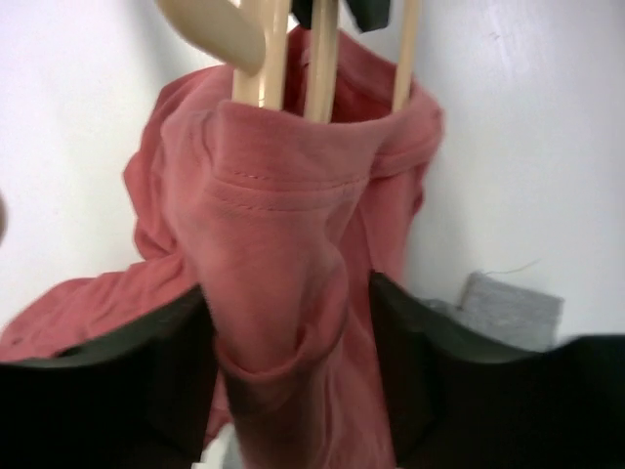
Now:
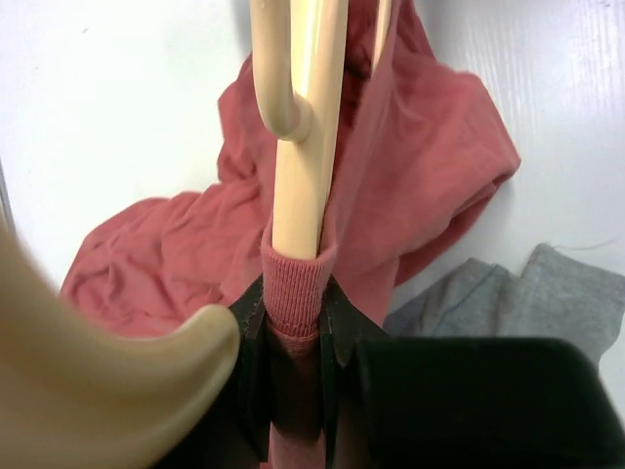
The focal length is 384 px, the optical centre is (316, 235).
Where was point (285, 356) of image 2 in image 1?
moved
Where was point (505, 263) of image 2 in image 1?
[443, 295]
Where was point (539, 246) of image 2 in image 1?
[472, 275]
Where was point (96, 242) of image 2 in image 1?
[14, 339]
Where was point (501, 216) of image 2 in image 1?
[432, 251]
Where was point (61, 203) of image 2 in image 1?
out of view
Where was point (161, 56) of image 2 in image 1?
[53, 127]
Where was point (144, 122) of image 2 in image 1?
[47, 200]
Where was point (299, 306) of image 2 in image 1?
moved
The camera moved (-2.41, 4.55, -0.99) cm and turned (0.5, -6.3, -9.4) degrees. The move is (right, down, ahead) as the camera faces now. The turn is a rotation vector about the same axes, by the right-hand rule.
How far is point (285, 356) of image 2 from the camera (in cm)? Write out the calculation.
Match in image 1: it moved, so can't triangulate
Depth ≈ 10.3 cm
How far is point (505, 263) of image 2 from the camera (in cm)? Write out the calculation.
Match in image 1: (443, 295)
Lens distortion: small
Corrected for the turn = (443, 295) rotated by (-0.5, 6.3, 9.4) degrees = (479, 325)
Disparity in y = 325 − 263 = 62 px
Pixels from centre = 325 − 235 = 90 px
Depth = (focal length × move down − pixels from centre × move ahead) ÷ disparity = (384 × 4.55 − 90 × (-0.99)) ÷ 62 = (1747.2 − (-89.1)) ÷ 62 = 1836.3 ÷ 62 = 29.6 cm
